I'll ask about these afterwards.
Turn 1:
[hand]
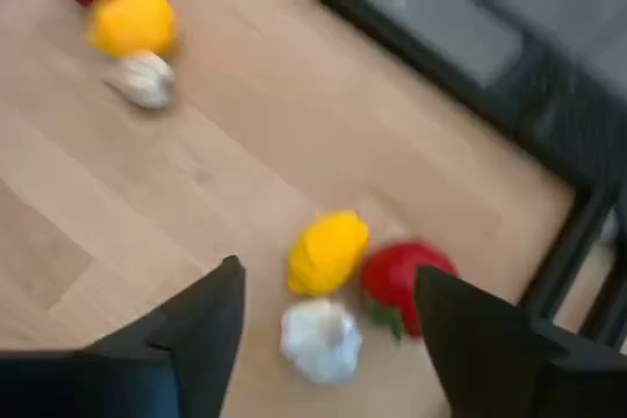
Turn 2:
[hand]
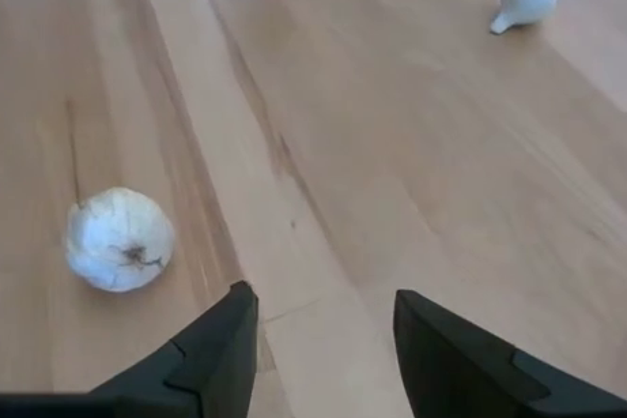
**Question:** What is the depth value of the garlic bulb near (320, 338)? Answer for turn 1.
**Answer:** 23.9 centimetres

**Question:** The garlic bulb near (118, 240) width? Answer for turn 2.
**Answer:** 4.5 centimetres

